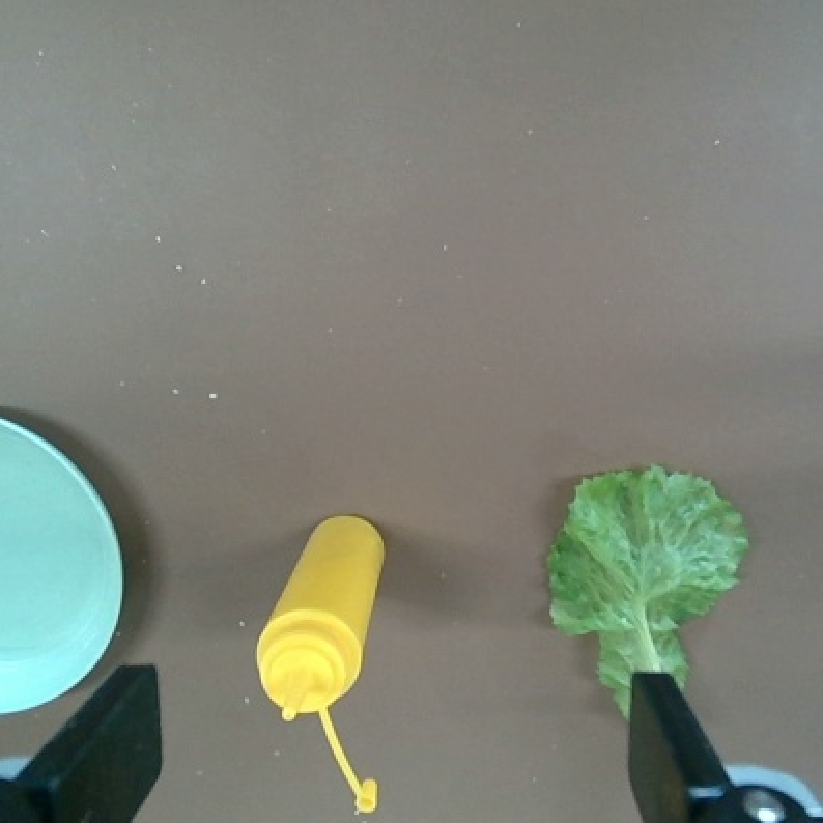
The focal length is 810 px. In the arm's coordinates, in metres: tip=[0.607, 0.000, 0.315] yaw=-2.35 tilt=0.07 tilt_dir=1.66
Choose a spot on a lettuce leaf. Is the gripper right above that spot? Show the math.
Lettuce leaf: at (649, 548)
Going straight down, the gripper lands at: (456, 406)
Error right in the image ≈ 0.113 m
Error up in the image ≈ -0.081 m
Image right, in the arm's axes = (cos(yaw), sin(yaw)) = (cos(-2.35), sin(-2.35)) = (-0.703, -0.711)
Image up, in the arm's axes = (-sin(yaw), cos(yaw)) = (0.711, -0.703)
Move = error right × image right + error up × image up = 0.113 × (-0.703, -0.711) + (-0.081) × (0.711, -0.703) = (-0.137, -0.023) m
New position = tip + move = (0.607, 0.000) + (-0.137, -0.023) = (0.470, -0.023) m
Length of the move = √((-0.137)² + (-0.023)²) = 0.139 m
Lined up (within 0.02 m)? 0.139 ≥ 0.02, so no
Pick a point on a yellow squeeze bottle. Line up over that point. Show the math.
Yellow squeeze bottle: at (309, 647)
Going straight down, the gripper lands at: (456, 406)
Error right in the image ≈ -0.059 m
Error up in the image ≈ -0.078 m
Image right, in the arm's axes = (cos(yaw), sin(yaw)) = (cos(-2.35), sin(-2.35)) = (-0.703, -0.711)
Image up, in the arm's axes = (-sin(yaw), cos(yaw)) = (0.711, -0.703)
Move = error right × image right + error up × image up = -0.059 × (-0.703, -0.711) + (-0.078) × (0.711, -0.703) = (-0.014, 0.097) m
New position = tip + move = (0.607, 0.000) + (-0.014, 0.097) = (0.593, 0.097) m
Length of the move = √((-0.014)² + 0.097²) = 0.098 m
Lined up already (within 0.02 m)? 0.098 ≥ 0.02, so no
